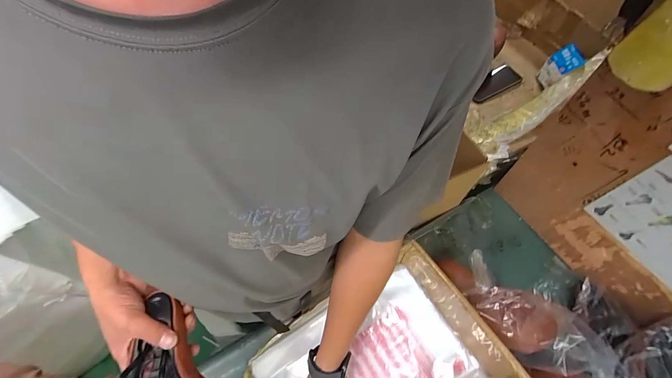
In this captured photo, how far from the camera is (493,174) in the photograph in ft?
2.697

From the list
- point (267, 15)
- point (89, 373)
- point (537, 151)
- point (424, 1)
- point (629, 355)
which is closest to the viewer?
point (267, 15)

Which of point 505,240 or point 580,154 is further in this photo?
point 505,240

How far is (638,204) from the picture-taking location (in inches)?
20.36

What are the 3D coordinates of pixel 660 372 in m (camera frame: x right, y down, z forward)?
(0.529, 0.299, 0.486)

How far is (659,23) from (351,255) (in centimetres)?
48.1

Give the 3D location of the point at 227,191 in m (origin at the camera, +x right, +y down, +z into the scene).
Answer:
(-0.077, 0.002, 0.211)

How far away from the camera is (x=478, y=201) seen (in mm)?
819

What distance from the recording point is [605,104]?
51.0 centimetres

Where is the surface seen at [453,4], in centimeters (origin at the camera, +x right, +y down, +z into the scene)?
(7.4, -11.7, 18.9)

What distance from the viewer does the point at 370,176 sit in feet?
0.781

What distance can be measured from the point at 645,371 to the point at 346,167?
647 mm

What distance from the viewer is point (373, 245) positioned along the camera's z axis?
44.0 cm

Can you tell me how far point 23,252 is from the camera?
0.854 m

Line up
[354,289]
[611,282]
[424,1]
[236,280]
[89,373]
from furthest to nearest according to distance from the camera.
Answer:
[89,373] → [611,282] → [354,289] → [236,280] → [424,1]

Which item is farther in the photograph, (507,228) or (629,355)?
(507,228)

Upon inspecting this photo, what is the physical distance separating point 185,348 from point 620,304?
806 mm

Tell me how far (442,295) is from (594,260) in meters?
0.359

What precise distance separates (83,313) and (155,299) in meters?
1.036

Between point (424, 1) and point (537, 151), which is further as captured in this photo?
point (537, 151)

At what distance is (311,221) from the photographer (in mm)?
262

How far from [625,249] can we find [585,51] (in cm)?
57.7

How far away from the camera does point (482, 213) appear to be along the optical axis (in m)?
0.797
